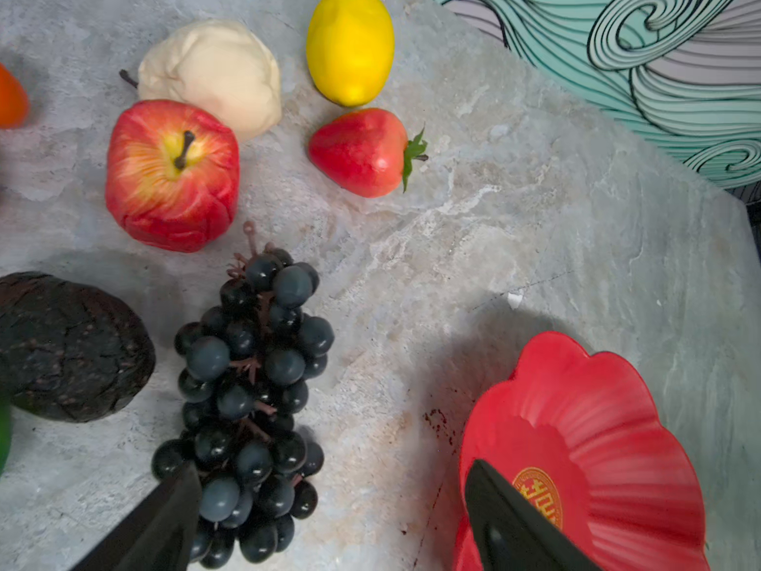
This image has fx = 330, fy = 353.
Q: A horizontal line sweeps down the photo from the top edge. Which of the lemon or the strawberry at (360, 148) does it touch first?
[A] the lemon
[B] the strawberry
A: A
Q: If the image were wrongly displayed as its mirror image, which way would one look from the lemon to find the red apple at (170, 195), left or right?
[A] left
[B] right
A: B
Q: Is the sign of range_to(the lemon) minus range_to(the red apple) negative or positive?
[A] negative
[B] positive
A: B
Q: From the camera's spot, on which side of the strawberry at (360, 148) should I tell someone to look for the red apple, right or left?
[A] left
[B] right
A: A
